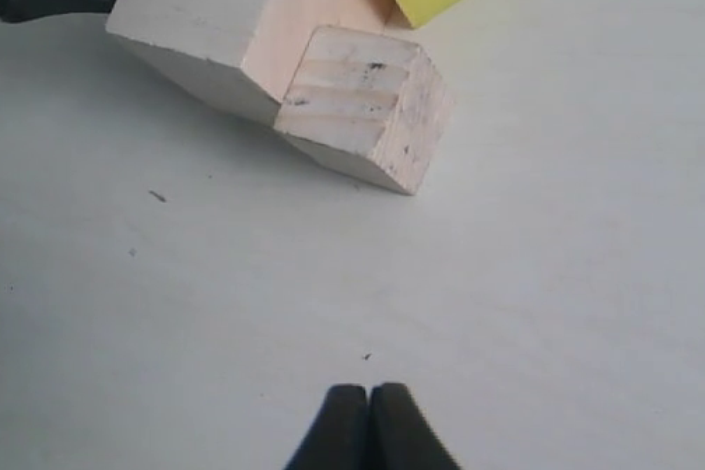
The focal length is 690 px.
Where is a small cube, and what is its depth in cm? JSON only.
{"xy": [367, 107], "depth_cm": 26.9}
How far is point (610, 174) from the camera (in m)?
0.276
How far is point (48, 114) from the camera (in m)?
0.425
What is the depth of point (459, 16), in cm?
32.2
